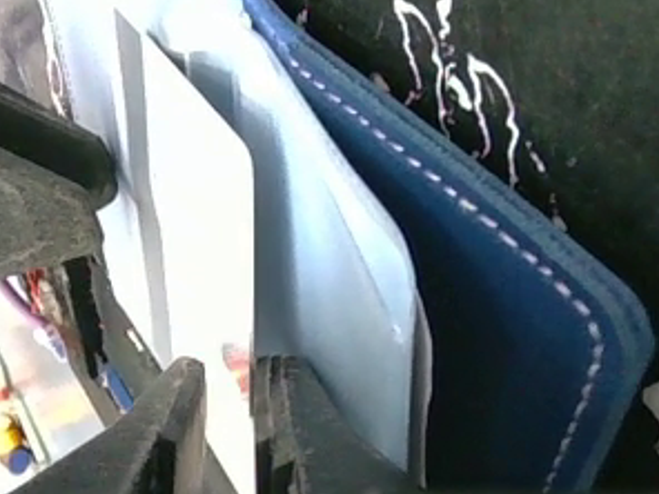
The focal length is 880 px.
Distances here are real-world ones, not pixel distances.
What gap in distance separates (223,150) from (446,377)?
0.046 metres

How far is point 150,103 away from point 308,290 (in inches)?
1.86

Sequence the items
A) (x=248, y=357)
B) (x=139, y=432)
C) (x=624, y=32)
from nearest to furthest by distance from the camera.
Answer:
(x=624, y=32)
(x=139, y=432)
(x=248, y=357)

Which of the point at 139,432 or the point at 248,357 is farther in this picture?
the point at 248,357

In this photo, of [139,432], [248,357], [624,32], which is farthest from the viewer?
[248,357]

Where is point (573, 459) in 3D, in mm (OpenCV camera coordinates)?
(25, 22, 92)

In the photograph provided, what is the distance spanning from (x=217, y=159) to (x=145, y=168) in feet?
0.121

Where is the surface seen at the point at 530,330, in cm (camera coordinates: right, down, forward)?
(2.1, 0.9, 9.1)

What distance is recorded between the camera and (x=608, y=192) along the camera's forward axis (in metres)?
0.084

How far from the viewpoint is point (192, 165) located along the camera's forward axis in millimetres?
139

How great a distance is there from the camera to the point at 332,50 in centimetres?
11.7

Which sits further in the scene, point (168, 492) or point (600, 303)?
point (168, 492)

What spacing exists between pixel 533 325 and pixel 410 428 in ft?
0.080

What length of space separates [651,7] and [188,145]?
3.20 inches

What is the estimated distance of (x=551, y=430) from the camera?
94 mm

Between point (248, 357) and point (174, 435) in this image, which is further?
point (248, 357)

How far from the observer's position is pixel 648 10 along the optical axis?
0.074 metres

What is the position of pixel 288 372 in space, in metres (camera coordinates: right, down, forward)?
(-0.006, 0.019, 0.129)

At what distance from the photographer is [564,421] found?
0.091m

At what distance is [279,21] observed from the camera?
115 millimetres

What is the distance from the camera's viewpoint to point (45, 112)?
17.5cm

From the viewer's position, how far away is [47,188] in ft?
0.508
